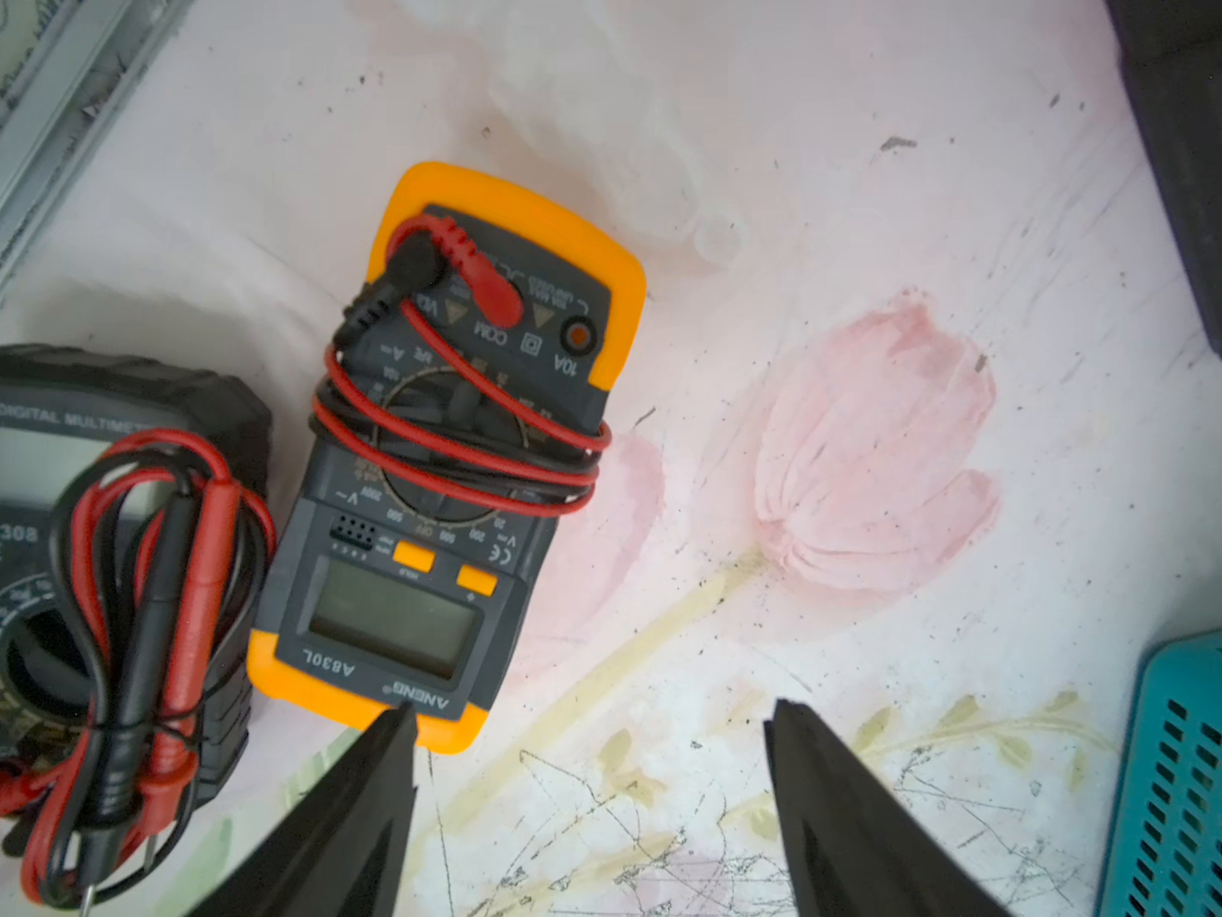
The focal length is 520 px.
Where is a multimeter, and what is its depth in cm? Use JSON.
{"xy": [389, 619], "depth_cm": 13.9}
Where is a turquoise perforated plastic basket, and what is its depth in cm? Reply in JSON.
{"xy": [1183, 864], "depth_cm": 23.1}
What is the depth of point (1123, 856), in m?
0.26
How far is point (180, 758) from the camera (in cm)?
12.8
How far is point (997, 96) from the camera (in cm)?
17.5
